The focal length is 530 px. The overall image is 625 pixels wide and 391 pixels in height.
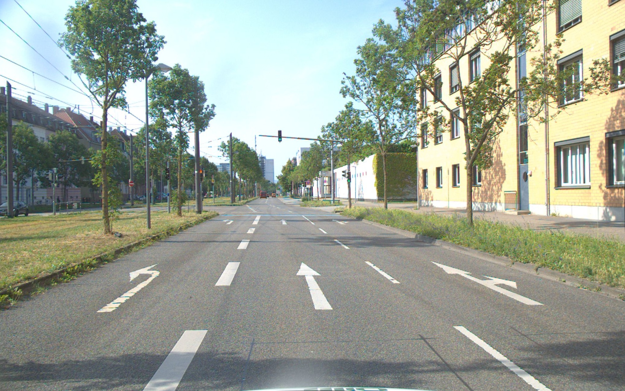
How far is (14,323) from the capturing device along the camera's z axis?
20.2 feet

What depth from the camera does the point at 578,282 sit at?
885 cm

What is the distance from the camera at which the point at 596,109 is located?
21.3 m

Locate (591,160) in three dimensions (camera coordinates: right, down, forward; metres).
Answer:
(11.33, -1.27, 21.71)

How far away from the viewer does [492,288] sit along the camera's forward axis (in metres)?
8.22

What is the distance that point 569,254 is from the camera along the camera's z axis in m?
10.1

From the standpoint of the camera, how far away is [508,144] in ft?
95.7

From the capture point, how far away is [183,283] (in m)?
8.68

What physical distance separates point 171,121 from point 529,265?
78.3 feet

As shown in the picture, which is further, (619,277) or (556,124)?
(556,124)

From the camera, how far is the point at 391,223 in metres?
23.4

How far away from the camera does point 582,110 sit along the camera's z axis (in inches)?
876

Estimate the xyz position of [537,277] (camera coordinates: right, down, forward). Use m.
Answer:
(3.88, 1.44, 9.28)

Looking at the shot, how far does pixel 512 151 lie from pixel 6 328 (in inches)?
1064

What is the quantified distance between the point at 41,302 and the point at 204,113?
950 inches

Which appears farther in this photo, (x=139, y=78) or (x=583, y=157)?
(x=583, y=157)

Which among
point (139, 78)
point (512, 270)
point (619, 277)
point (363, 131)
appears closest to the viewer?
point (619, 277)

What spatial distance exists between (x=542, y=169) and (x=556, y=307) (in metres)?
20.5

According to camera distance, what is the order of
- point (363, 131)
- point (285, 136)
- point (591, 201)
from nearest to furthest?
1. point (591, 201)
2. point (363, 131)
3. point (285, 136)

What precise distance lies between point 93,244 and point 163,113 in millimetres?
17408

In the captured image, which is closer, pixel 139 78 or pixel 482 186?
pixel 139 78

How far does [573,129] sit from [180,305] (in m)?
20.9

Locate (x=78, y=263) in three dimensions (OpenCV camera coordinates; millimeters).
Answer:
(-4628, 1314, 10184)
